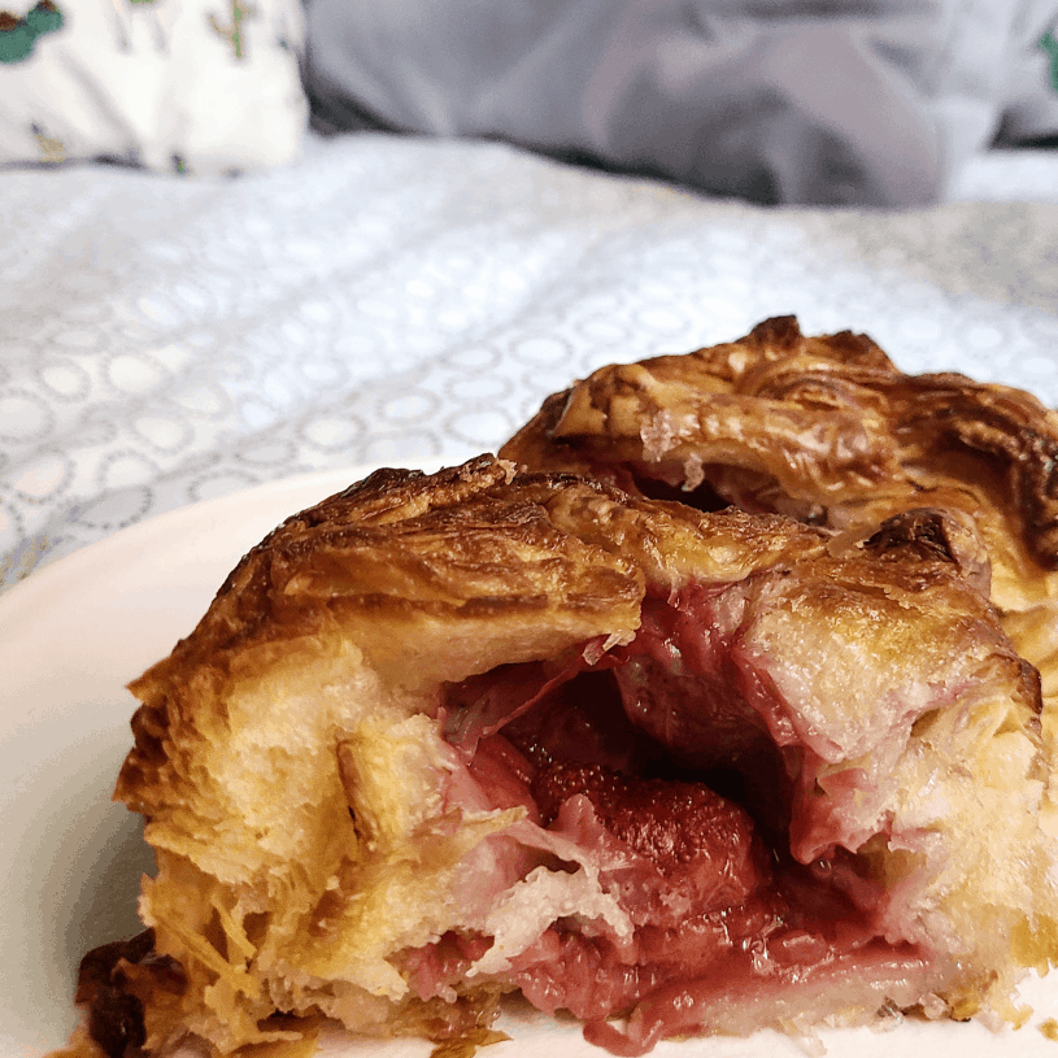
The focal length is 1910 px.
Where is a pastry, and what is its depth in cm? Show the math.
Location: (591, 775)
Edges: (120, 800), (1045, 760)
Apparent span = √((1045 − 120)² + (800 − 760)²) = 926 px
True span ≈ 8.8 cm
Distance = focal length × true span / apparent span = 1910 × 8.8 / 926 = 18.2 cm
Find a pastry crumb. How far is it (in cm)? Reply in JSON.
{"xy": [453, 1056], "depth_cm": 17.8}
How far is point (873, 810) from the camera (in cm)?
18.2
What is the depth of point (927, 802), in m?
0.18
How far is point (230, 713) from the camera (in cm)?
17.3
